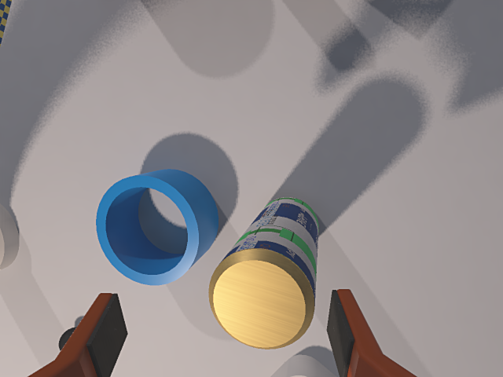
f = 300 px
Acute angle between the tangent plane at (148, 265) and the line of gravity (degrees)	0
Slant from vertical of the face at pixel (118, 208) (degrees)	0
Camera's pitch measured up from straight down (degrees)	16
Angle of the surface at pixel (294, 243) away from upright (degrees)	0
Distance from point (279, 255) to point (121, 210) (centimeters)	19.0
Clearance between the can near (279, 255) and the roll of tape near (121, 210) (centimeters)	3.9
